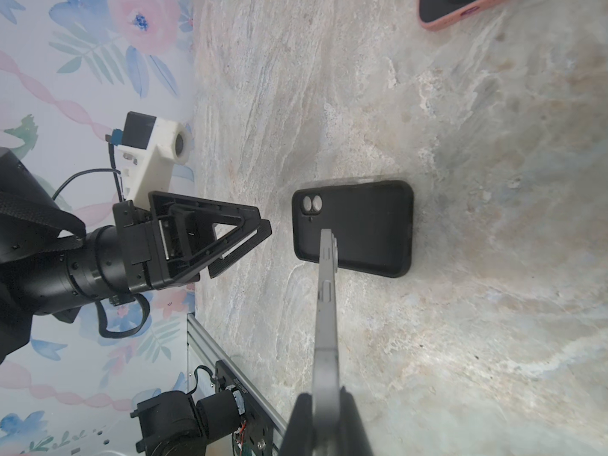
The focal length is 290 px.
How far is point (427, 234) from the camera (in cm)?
21.9
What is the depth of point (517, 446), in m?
0.179
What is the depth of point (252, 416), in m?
0.444
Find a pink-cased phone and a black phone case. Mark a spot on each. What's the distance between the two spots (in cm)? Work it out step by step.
Pink-cased phone: at (441, 23), depth ≈ 19.5 cm
Black phone case: at (366, 212), depth ≈ 26.1 cm
Offset in the image plane ≈ 12.0 cm
Depth offset = 26.1 − 19.5 = 6.6 cm
Straight-line distance = √(offset in the image plane² + depth offset²) = √(12.0² + 6.6²) = 13.7 cm
